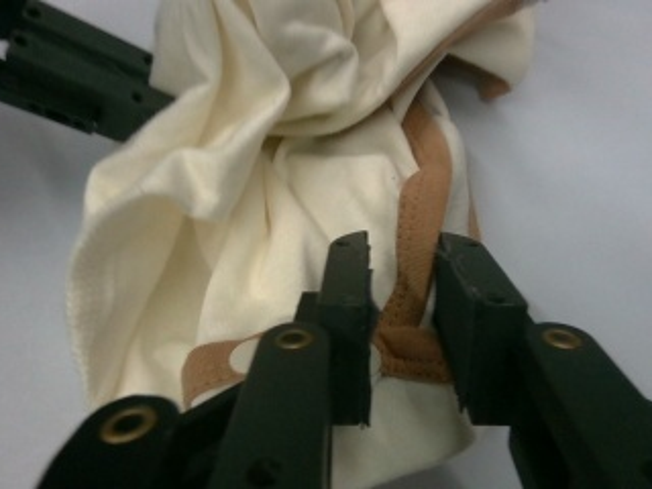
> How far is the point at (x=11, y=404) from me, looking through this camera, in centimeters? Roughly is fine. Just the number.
13
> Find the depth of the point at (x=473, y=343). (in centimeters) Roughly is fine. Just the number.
7
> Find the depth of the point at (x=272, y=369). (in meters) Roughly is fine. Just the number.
0.06
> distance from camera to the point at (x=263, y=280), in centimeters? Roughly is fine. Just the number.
11
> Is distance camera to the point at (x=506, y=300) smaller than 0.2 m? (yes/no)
Yes.
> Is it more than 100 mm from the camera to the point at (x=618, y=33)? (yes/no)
Yes.
